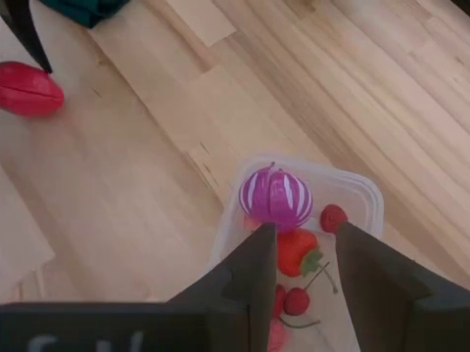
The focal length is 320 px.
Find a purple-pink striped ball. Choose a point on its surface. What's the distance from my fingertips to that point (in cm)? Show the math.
Where the fingertips would meet: at (311, 232), depth: about 10.9 cm
Purple-pink striped ball: at (275, 198), depth: about 22.5 cm
Ahead = object depth - fingertip depth = 22.5 - 10.9 = 11.6 cm
Right of the fingertips: about -1.4 cm
Down from the fingertips: about -0.4 cm
Total distance = sqrt(ahead^2 + right^2 + down^2) = sqrt(11.6^2 + (-1.4)^2 + (-0.4)^2) = 11.7 cm
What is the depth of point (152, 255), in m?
0.282
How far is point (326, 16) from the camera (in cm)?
38.5
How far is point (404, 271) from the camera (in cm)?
7.0
